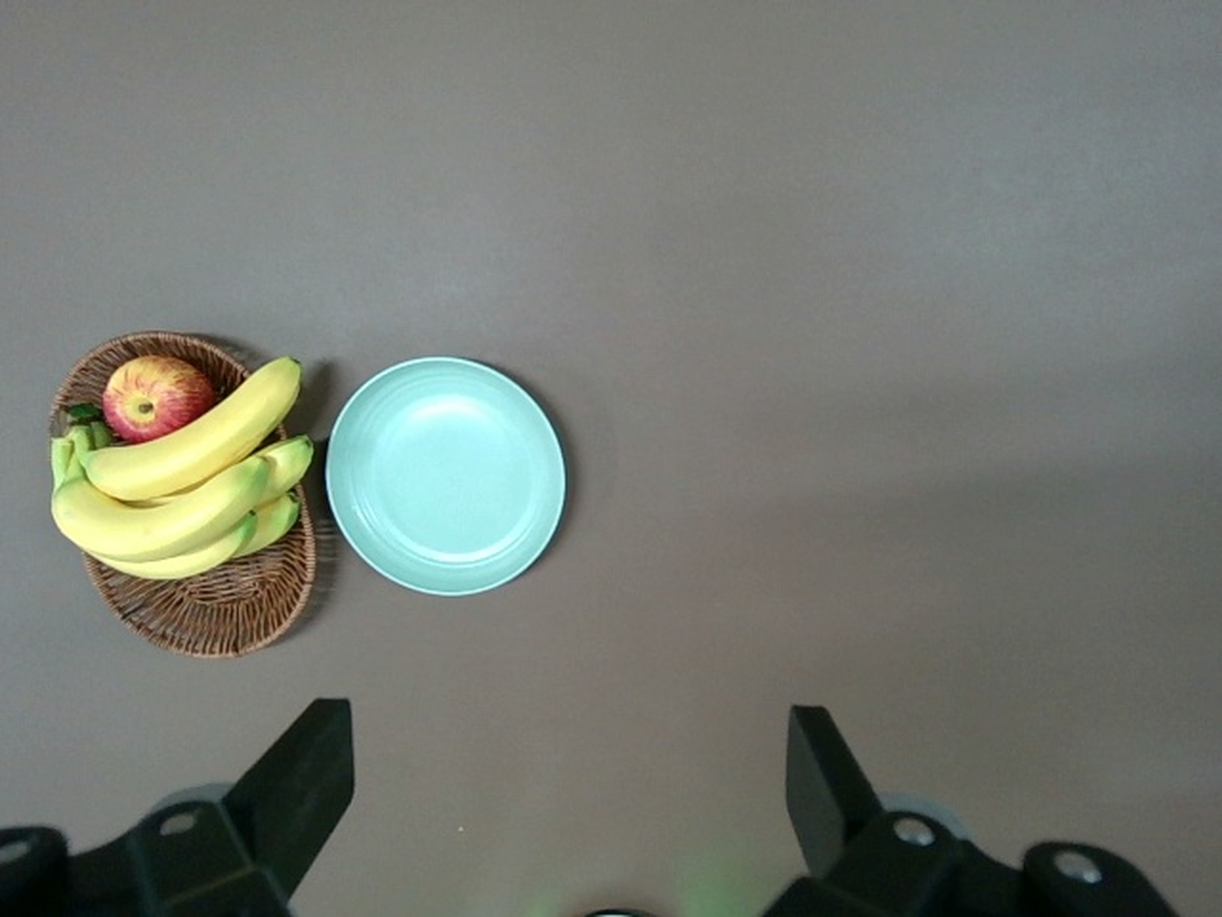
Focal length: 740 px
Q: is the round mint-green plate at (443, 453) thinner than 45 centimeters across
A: Yes.
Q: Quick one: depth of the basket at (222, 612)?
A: 25.4 inches.
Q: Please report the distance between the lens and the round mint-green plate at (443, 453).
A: 24.5 inches.
